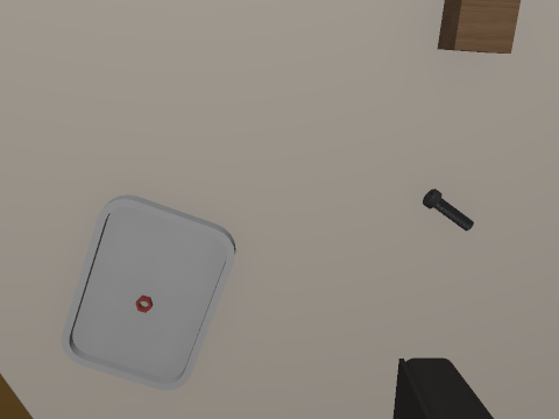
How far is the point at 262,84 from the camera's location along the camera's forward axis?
34.3cm

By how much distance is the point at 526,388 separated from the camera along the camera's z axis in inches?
16.06

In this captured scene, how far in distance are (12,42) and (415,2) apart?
0.24m

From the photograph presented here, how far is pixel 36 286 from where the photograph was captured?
1.233 ft

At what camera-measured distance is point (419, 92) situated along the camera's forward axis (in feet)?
1.14

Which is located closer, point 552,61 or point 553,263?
point 552,61

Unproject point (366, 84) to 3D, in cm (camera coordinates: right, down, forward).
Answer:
(5.2, -7.6, 34.5)

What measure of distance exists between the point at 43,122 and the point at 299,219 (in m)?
0.17

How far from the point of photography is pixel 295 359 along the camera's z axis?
0.40m

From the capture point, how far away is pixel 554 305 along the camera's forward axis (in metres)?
0.39

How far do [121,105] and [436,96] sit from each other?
0.19 metres

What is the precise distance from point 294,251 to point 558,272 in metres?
0.18

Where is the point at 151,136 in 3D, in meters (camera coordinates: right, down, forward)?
(-0.079, -0.045, 0.350)

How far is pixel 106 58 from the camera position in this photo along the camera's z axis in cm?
33.6

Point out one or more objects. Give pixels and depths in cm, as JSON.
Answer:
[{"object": "bolt", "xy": [446, 210], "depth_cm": 35.9}, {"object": "block", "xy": [479, 26], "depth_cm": 30.8}, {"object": "nut", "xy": [143, 307], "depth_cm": 37.7}]

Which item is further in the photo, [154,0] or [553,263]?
[553,263]

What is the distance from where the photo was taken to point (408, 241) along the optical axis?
0.37 metres
